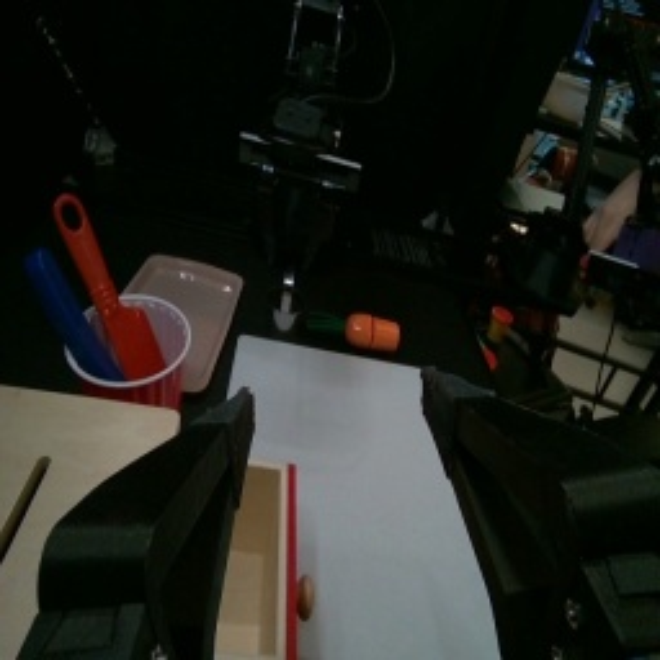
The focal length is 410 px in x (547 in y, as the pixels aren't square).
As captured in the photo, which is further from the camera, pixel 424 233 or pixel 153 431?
pixel 424 233

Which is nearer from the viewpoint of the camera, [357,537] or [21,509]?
[21,509]

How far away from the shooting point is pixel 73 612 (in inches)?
2.71

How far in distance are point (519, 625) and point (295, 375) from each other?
0.439 metres

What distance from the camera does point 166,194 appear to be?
76.3 centimetres

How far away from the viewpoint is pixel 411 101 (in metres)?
0.759

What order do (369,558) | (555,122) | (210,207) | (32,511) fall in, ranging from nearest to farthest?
(32,511) → (369,558) → (210,207) → (555,122)

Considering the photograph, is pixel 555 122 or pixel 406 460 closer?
pixel 406 460

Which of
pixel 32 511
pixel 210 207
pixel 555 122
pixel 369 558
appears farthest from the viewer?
pixel 555 122

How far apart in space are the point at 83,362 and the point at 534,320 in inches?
41.17

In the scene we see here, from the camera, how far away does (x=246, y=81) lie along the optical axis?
74.4 centimetres

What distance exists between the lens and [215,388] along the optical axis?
1.606ft

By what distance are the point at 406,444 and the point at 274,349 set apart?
197 millimetres

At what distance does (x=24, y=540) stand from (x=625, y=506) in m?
0.283

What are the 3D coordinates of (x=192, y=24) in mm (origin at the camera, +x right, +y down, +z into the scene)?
(-245, -407, 704)

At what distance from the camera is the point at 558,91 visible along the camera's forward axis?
1.046 meters

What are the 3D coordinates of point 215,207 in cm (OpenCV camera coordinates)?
(-22.2, -18.0, 77.2)

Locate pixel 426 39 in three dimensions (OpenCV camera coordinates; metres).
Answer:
(0.168, -0.389, 0.709)

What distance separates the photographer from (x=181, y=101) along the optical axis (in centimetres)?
76.8

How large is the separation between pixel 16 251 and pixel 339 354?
1.564ft

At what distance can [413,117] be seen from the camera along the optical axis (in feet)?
2.536

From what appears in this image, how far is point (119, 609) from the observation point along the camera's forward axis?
0.227 ft

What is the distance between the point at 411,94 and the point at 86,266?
0.615 m
